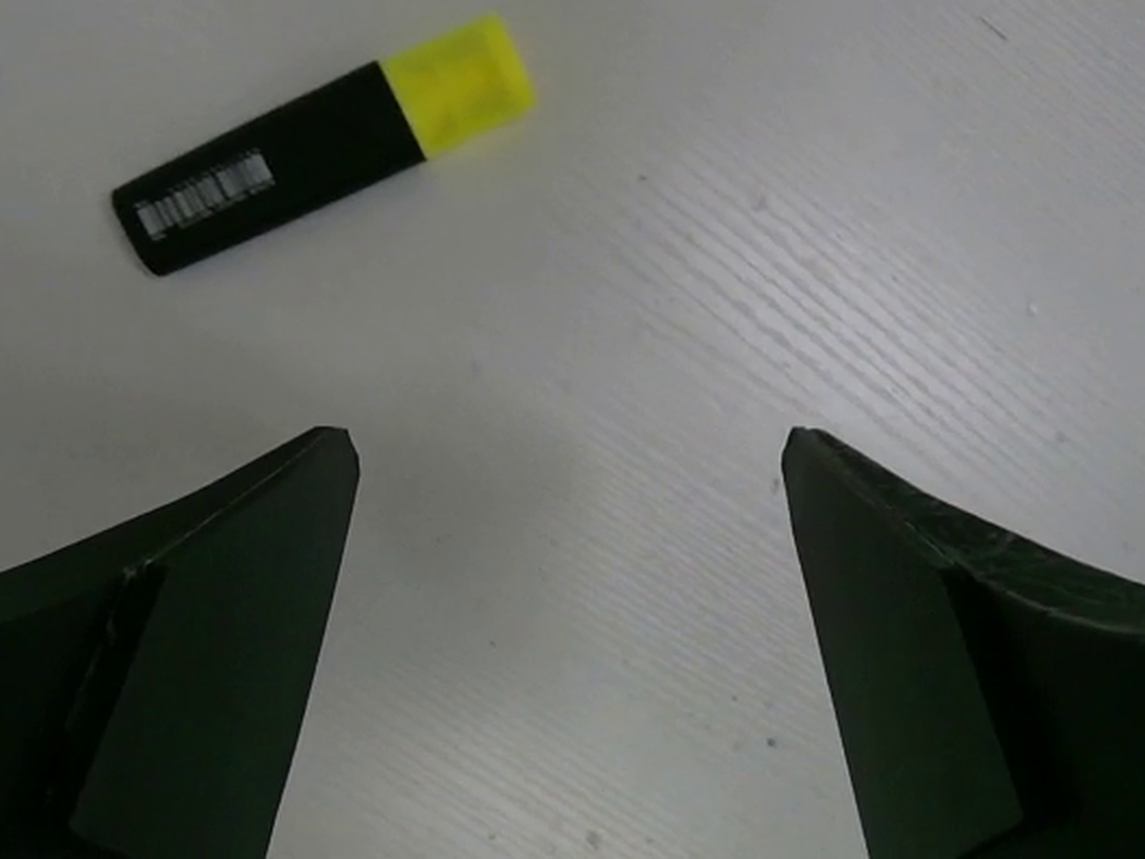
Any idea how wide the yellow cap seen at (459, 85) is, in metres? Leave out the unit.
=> 0.032
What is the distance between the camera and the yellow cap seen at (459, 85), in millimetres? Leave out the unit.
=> 209
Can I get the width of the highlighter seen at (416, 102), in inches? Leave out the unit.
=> 1.0
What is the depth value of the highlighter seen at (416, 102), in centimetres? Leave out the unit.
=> 20.7
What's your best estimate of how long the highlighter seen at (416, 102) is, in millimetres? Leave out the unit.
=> 104
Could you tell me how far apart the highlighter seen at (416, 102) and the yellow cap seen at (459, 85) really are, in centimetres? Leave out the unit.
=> 1.2
